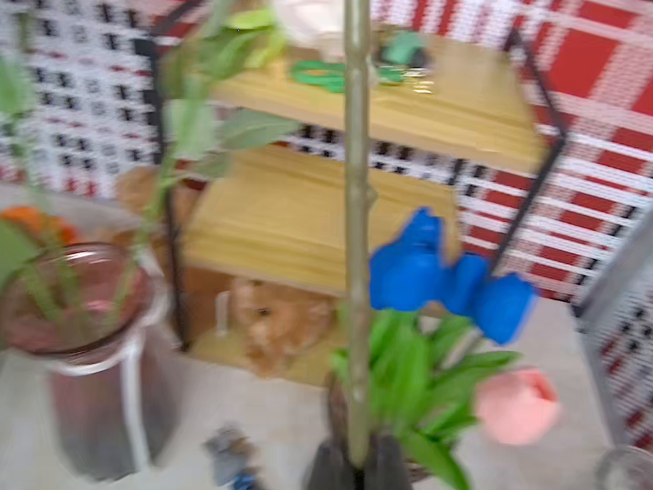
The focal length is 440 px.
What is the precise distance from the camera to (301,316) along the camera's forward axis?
19.72 inches

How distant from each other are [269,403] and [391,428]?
9.28 inches

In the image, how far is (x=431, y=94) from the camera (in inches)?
13.82

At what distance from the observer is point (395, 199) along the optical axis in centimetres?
53.3

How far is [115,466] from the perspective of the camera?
1.411ft

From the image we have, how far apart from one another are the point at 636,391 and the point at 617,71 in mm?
421

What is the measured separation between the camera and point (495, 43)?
49.4cm

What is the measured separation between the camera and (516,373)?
0.700 ft

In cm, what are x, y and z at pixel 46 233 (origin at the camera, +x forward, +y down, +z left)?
(50.9, -1.4, 30.8)

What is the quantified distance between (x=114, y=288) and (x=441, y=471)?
0.946ft

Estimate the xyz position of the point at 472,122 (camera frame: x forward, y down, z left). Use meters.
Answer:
(0.330, -0.088, -0.114)

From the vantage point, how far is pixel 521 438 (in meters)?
0.218

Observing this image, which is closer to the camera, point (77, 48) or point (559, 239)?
point (77, 48)

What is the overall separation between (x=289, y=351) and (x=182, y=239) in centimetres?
17.1

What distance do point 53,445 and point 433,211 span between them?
468 millimetres

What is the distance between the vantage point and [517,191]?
0.630 metres

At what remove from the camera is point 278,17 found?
282mm

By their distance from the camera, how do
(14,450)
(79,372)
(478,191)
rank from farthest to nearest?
(478,191), (14,450), (79,372)

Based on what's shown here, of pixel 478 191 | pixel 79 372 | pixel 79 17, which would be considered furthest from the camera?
pixel 478 191

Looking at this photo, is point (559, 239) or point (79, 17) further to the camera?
point (559, 239)

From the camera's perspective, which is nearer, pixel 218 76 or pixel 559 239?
pixel 218 76

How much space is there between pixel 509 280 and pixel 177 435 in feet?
1.282

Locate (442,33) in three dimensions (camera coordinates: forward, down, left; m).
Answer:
(0.497, -0.232, -0.137)
